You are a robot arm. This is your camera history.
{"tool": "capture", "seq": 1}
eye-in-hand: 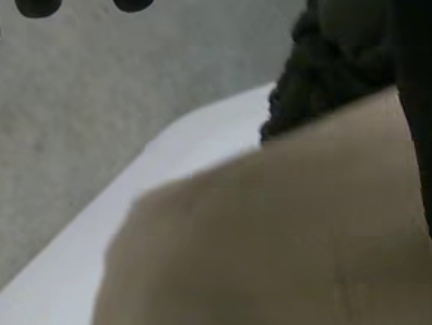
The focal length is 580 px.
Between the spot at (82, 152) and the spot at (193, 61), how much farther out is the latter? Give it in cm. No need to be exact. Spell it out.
twenty centimetres
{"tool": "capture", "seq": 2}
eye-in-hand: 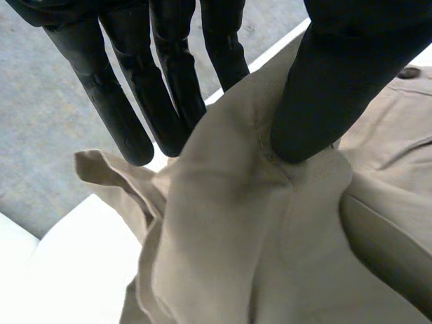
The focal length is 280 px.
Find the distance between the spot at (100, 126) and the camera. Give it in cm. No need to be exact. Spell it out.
sixty-eight centimetres
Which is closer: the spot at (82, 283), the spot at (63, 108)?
the spot at (82, 283)
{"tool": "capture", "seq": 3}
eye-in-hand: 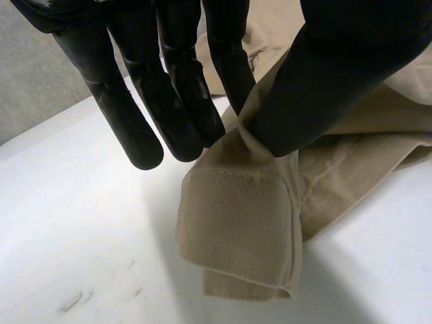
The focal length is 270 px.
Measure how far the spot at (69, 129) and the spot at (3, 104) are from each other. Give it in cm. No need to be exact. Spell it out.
twenty-one centimetres
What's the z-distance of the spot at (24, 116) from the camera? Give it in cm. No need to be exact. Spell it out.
sixty-two centimetres
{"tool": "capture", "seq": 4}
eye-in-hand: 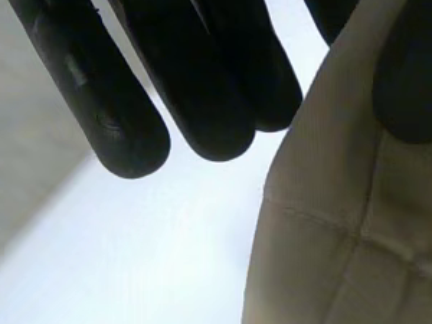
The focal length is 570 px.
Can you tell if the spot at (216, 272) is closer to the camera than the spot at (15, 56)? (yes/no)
yes
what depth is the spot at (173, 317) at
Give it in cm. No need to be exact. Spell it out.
forty centimetres
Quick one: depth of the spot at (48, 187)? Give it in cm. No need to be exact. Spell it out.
sixty-four centimetres
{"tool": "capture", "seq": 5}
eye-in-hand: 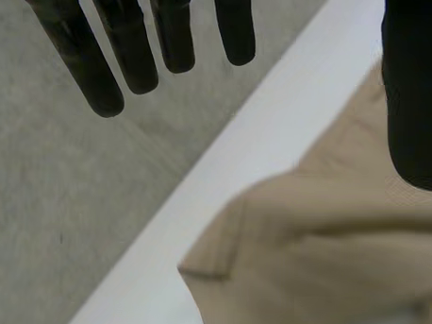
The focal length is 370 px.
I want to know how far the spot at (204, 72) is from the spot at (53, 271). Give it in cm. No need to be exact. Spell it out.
forty-three centimetres
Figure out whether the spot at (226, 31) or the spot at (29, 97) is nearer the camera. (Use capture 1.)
the spot at (29, 97)
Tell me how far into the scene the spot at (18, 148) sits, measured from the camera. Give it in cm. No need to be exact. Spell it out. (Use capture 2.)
sixty-four centimetres
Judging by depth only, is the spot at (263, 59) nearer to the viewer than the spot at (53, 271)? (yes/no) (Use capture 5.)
no
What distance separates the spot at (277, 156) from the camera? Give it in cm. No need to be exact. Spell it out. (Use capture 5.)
fifty-four centimetres
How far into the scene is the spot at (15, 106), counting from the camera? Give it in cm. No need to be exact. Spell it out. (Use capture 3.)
sixty centimetres
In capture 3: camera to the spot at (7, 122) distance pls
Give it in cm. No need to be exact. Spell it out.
sixty-one centimetres
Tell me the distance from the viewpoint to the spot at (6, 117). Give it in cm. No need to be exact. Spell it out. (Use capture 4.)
sixty centimetres
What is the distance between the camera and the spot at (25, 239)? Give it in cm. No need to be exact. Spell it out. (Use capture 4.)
sixty-three centimetres
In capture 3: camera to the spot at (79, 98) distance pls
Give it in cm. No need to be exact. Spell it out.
sixty-four centimetres
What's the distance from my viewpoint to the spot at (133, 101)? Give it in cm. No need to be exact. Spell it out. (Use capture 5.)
sixty-four centimetres
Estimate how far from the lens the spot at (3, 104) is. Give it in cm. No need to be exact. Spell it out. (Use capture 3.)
fifty-nine centimetres
